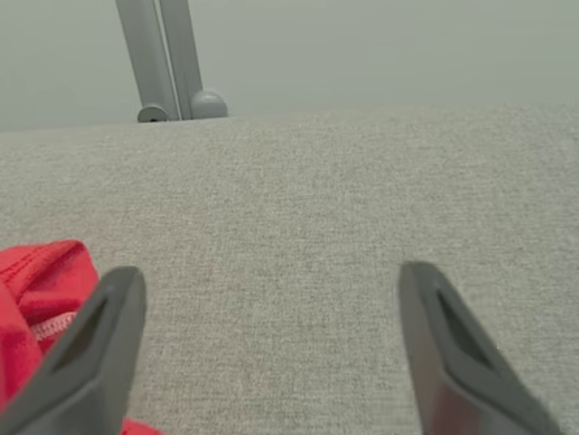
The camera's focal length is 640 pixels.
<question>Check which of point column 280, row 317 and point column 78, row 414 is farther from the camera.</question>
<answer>Point column 280, row 317.</answer>
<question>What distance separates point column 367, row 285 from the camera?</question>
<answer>Approximately 254 millimetres.</answer>
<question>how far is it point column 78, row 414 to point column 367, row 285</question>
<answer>Approximately 184 millimetres.</answer>
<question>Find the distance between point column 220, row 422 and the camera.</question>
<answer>Approximately 206 millimetres.</answer>
